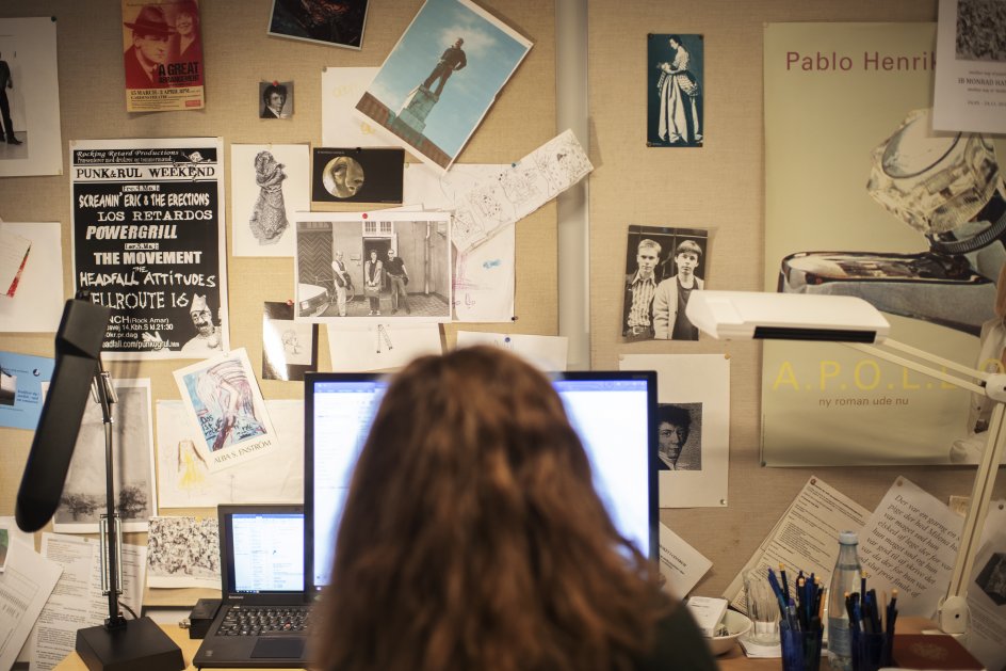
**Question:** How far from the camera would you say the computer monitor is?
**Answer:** 1.79 m

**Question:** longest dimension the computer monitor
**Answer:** 0.54 m

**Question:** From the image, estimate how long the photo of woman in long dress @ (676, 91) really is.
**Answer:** 0.18 m

